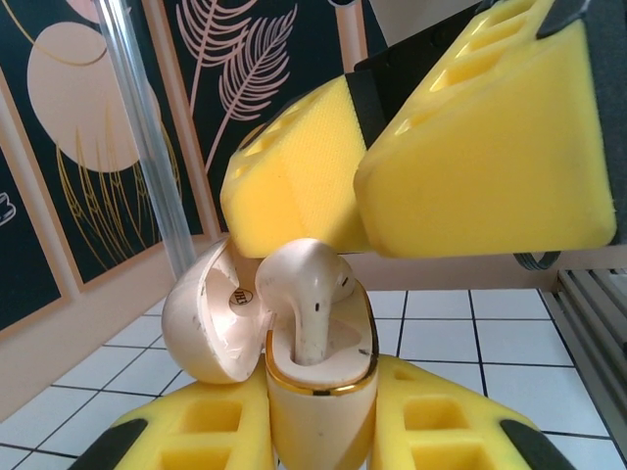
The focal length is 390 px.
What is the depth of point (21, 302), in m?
0.54
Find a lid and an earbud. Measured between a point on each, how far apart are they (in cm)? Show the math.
Lid: at (214, 320), depth ≈ 7.0 cm
Earbud: at (304, 278), depth ≈ 7.1 cm
Difference across the image ≈ 1.8 cm
Depth difference = 7.1 - 7.0 = 0.1 cm
Distance = √(difference across the image² + depth difference²) = √(1.8² + 0.1²) = 1.8 cm
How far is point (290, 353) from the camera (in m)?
0.07
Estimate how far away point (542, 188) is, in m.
0.05
